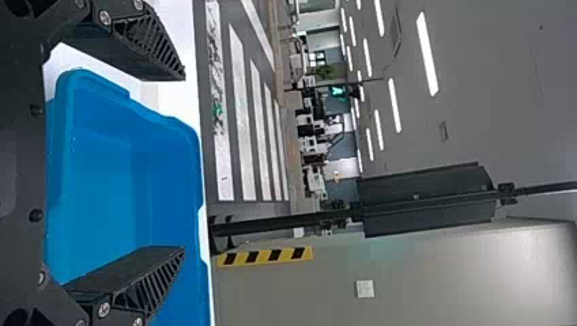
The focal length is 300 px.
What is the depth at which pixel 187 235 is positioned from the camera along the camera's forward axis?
0.431 metres

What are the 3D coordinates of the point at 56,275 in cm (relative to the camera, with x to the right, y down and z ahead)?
(-17.2, 8.3, 21.3)

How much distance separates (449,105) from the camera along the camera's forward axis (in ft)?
12.884

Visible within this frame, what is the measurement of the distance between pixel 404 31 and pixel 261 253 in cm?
473.4

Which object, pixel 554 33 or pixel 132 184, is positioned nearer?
pixel 132 184

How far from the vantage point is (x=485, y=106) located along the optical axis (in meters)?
3.096

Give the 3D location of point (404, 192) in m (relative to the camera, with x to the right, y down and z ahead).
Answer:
(0.623, 0.171, 1.646)

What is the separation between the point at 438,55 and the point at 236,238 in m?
3.583

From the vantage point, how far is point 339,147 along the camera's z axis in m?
8.859

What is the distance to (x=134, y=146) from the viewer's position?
0.418 meters

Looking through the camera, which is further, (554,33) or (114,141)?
(554,33)

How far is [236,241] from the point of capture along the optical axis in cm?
291.5

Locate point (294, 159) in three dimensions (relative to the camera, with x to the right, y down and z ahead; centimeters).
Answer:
(3.7, -5.4, 761.4)

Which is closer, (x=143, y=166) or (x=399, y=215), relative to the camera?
(x=143, y=166)

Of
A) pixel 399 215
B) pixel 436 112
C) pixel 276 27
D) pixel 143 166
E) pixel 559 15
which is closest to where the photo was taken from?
pixel 143 166

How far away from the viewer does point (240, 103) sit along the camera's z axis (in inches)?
145.72

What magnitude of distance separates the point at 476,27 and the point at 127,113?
370.7 centimetres

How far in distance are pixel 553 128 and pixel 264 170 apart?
132.80 inches

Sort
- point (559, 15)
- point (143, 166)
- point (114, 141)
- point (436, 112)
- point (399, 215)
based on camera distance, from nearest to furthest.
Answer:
point (114, 141), point (143, 166), point (399, 215), point (559, 15), point (436, 112)

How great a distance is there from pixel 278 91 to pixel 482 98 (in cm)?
445.9

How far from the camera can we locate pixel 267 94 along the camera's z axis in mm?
5590

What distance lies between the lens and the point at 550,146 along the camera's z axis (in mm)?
2279

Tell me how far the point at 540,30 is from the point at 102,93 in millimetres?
3013
